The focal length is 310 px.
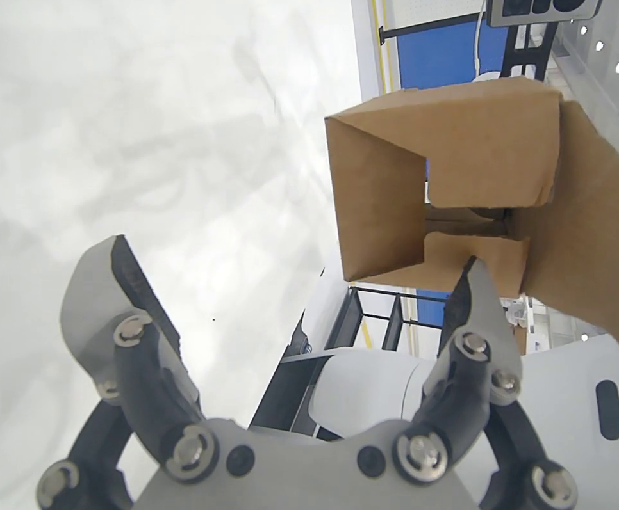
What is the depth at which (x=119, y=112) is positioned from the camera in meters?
0.200

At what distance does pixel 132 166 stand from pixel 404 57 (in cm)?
309.3

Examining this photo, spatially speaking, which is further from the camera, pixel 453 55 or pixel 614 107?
pixel 614 107

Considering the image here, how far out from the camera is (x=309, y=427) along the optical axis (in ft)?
2.062

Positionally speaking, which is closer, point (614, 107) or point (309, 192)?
point (309, 192)

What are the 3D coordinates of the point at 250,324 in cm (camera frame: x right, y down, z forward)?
(-7.2, 8.4, 37.5)

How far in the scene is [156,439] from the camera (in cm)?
6.2

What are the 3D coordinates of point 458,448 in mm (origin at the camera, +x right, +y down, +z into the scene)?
(31, 40, 62)

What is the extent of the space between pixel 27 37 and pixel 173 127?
10.4cm

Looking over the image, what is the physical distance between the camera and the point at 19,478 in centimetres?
16.5

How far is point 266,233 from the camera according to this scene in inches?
15.21

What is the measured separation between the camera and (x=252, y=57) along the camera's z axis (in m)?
0.317

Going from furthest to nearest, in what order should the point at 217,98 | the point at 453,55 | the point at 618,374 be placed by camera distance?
the point at 453,55 → the point at 618,374 → the point at 217,98

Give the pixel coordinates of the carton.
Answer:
(482, 144)

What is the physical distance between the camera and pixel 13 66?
0.144 metres

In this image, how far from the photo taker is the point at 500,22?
190 millimetres

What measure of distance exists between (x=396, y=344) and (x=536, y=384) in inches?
72.43
